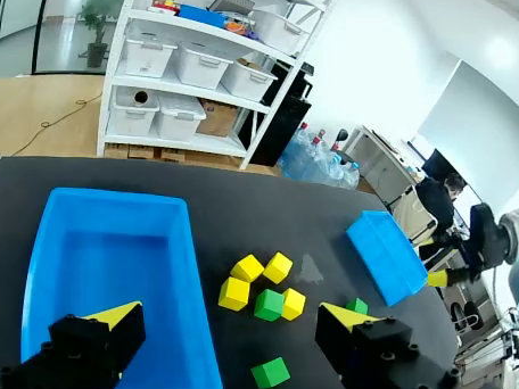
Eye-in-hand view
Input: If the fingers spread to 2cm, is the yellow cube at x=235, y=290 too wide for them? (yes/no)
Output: Yes.
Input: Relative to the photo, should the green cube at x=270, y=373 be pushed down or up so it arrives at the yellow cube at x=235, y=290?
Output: Up.
